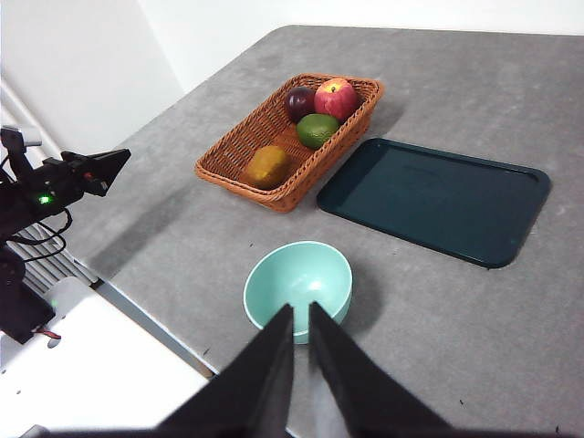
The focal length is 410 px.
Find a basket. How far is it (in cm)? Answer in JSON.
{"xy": [287, 138], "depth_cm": 71.5}
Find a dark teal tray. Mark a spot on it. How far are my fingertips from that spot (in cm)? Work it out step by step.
Where the fingertips would meet: pixel (302, 316), depth ~ 12.3 cm
Dark teal tray: pixel (434, 196), depth ~ 54.0 cm
Ahead = object depth - fingertip depth = 54.0 - 12.3 = 41.7 cm
Right of the fingertips ~ 17.6 cm
Down from the fingertips ~ -5.7 cm
Distance = sqrt(ahead**2 + right**2 + down**2) = sqrt(41.7**2 + 17.6**2 + (-5.7)**2) = 45.6 cm
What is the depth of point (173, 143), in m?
0.83
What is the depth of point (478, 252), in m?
0.46
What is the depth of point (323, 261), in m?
0.47
